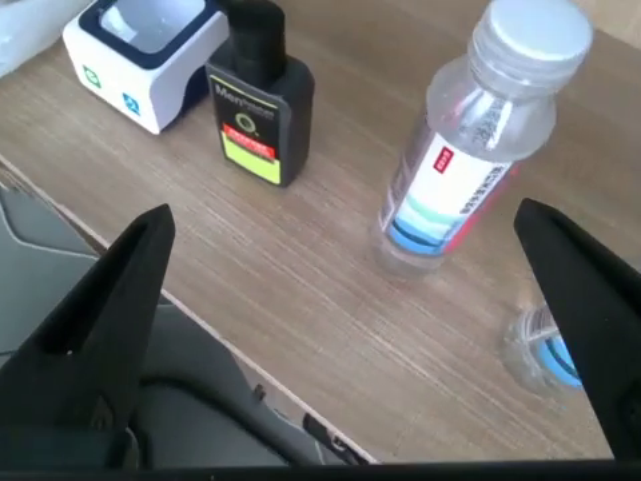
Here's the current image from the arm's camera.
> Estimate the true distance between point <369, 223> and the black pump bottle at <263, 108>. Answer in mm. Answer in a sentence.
The 3D distance between point <369, 223> and the black pump bottle at <263, 108> comes to 122 mm.
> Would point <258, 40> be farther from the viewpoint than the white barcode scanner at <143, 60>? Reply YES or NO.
NO
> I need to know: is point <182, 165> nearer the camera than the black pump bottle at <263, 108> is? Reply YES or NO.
NO
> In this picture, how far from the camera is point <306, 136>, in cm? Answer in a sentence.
In this image, the depth of point <306, 136> is roughly 32.2 cm.
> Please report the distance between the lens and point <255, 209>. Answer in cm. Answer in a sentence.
Relative to the camera, point <255, 209> sits at a depth of 34.0 cm.
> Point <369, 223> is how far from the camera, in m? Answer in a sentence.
The z-distance from the camera to point <369, 223> is 0.344 m.
